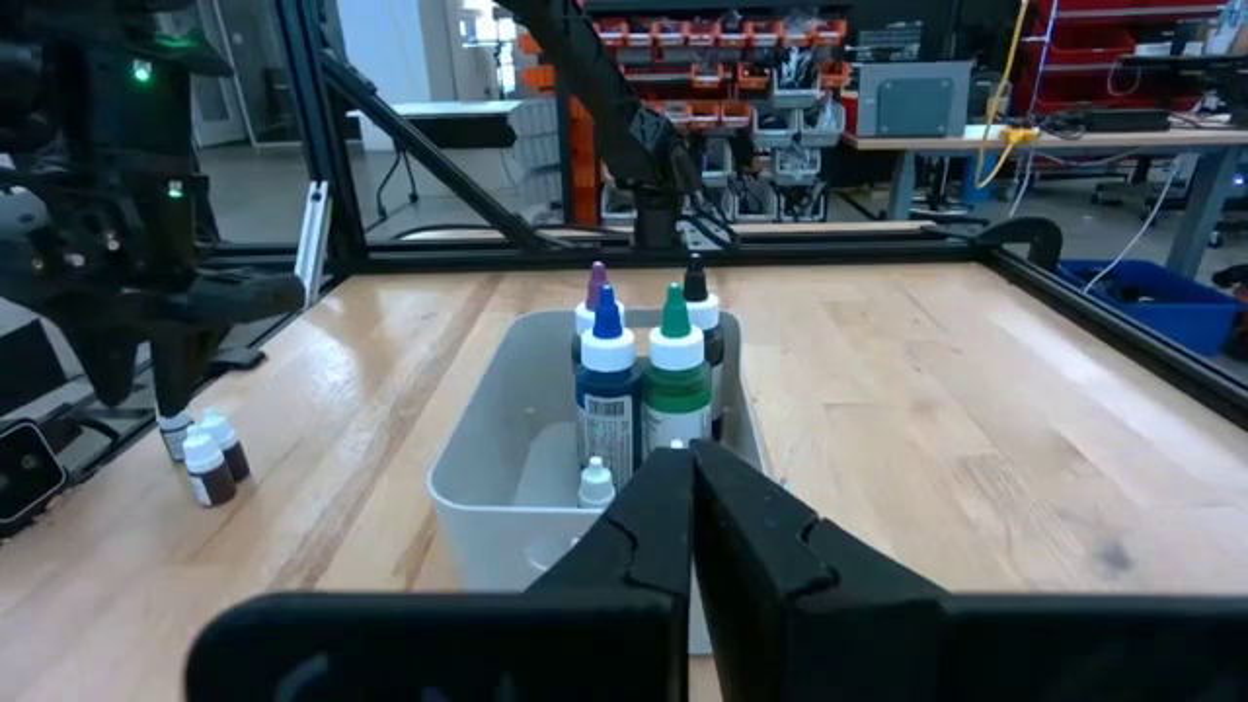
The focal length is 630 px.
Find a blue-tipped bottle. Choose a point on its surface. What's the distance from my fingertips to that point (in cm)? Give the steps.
Where the fingertips would meet: pixel (689, 461), depth ≈ 10.9 cm
Blue-tipped bottle: pixel (609, 371), depth ≈ 31.5 cm
Ahead = object depth - fingertip depth = 31.5 - 10.9 = 20.6 cm
Right of the fingertips ≈ -2.0 cm
Down from the fingertips ≈ -1.0 cm
Straight-line distance = √(ahead² + right² + down²) = √(20.6² + (-2.0)² + (-1.0)²) = 20.7 cm
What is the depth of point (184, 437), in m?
0.377
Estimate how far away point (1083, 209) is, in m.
3.614
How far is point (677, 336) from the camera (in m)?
0.315
